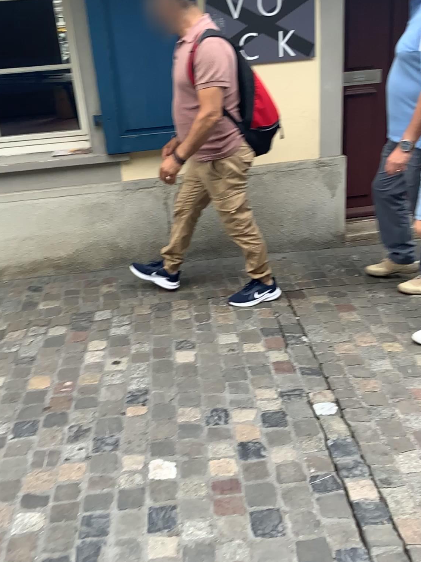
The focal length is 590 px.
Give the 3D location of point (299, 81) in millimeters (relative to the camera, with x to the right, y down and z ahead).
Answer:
(517, -1157, 3404)

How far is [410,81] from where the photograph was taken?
2.69m

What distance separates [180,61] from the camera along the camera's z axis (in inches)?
103

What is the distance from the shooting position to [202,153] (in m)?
2.74

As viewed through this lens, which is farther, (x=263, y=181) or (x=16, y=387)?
(x=263, y=181)

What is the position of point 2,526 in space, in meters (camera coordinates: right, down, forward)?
(-0.63, 0.75, 1.83)

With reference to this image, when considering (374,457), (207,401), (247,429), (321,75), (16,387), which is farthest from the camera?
(321,75)

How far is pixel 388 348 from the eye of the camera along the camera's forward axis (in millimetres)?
2650

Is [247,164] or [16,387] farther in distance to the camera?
[247,164]

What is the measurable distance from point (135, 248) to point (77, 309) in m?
0.59

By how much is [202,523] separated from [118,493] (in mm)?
309

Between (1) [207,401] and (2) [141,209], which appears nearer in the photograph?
(1) [207,401]

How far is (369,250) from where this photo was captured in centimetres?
369

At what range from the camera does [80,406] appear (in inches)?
92.9

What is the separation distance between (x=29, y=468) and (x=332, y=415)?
1102mm

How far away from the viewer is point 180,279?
335 cm

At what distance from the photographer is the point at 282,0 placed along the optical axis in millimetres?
3173

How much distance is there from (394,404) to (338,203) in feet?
5.84

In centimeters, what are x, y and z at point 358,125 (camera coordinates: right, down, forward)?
(95, -100, 378)

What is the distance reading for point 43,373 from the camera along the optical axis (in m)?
2.59

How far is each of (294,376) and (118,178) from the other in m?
1.53

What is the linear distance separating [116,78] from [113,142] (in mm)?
334

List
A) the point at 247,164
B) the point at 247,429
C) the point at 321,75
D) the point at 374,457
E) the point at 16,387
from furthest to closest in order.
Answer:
the point at 321,75 → the point at 247,164 → the point at 16,387 → the point at 247,429 → the point at 374,457
